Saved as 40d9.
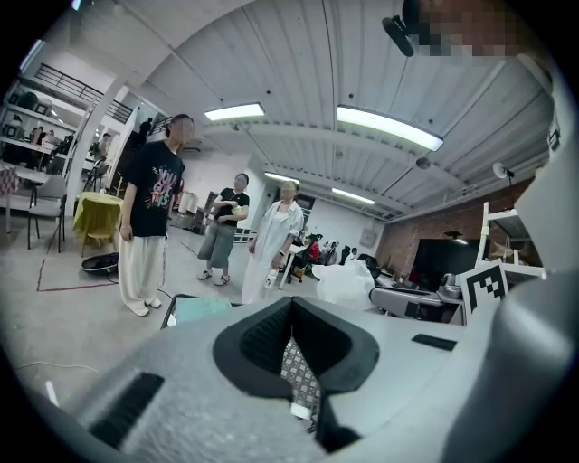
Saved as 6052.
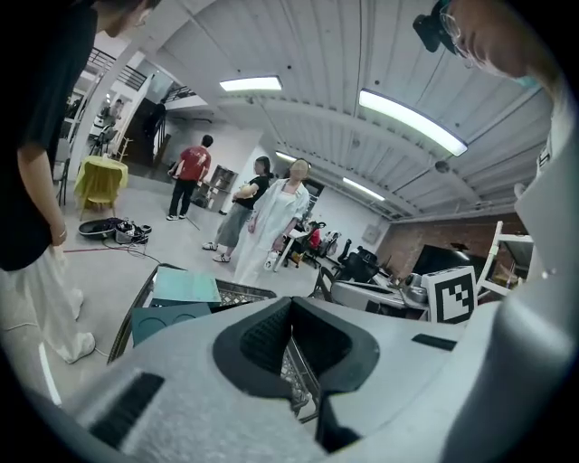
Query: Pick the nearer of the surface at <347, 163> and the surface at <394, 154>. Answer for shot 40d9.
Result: The surface at <394, 154>
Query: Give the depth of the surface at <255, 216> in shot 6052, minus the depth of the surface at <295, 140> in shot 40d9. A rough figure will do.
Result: -1.3m
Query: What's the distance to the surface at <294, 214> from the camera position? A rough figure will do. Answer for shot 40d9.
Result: 1.3m
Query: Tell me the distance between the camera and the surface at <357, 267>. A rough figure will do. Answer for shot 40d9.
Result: 0.2m
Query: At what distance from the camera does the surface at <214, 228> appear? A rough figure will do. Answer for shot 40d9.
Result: 1.7m
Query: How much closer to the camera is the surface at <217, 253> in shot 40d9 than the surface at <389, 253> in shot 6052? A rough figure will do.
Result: 2.0m
